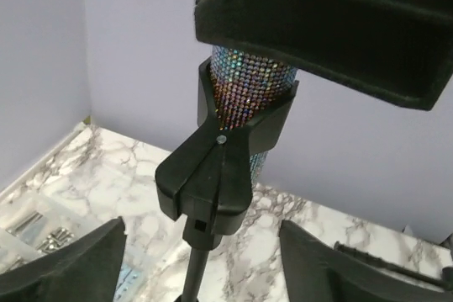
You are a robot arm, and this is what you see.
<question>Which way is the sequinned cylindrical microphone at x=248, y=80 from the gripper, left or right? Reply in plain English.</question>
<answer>The lateral correction needed for the sequinned cylindrical microphone at x=248, y=80 is to the right.</answer>
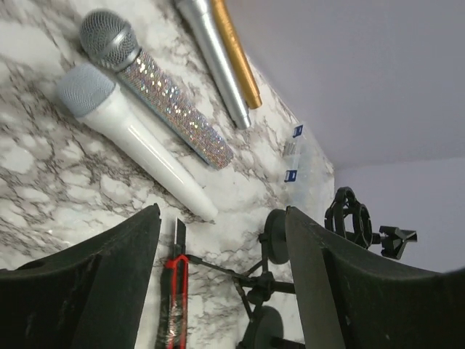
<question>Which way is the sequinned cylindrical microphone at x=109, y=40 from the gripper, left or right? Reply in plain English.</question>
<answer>The lateral correction needed for the sequinned cylindrical microphone at x=109, y=40 is to the left.</answer>
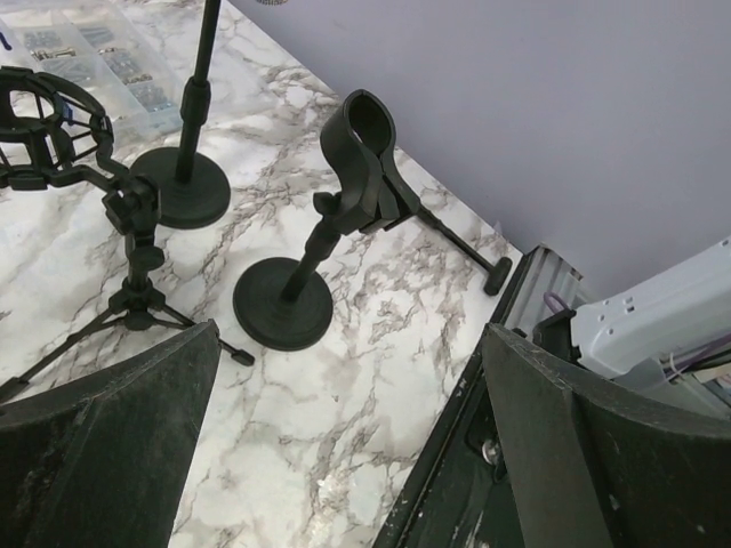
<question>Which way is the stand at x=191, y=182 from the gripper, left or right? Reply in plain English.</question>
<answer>The lateral correction needed for the stand at x=191, y=182 is to the left.</answer>
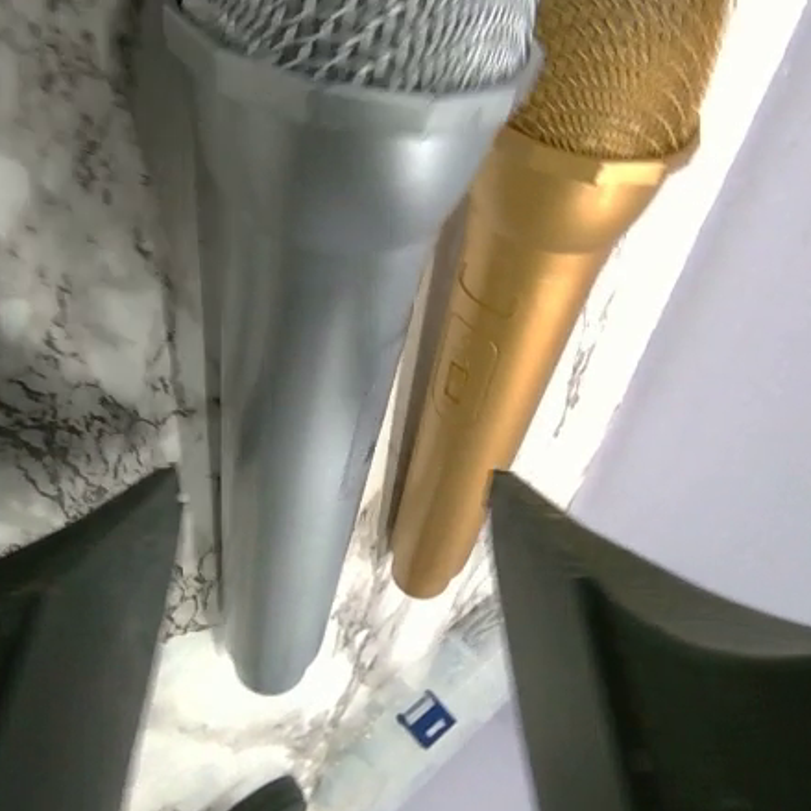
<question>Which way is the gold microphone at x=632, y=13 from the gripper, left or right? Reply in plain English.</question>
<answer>The lateral correction needed for the gold microphone at x=632, y=13 is to the right.</answer>
